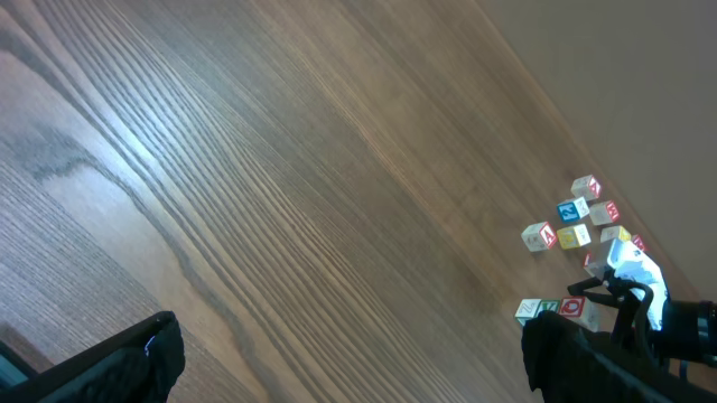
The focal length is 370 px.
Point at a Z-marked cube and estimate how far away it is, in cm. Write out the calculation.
Position in the image: (539, 234)
Edge pixels: (534, 224), (543, 250)
Span in pixels = √((543 - 534)² + (250 - 224)²) = 28 px
Physical span ≈ 3.8 cm
Distance from the camera = focal length · physical span / span in pixels = 370 · 3.8 / 28 = 50.2 cm
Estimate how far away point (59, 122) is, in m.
0.30
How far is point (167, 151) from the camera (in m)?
0.33
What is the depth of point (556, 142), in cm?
62.2
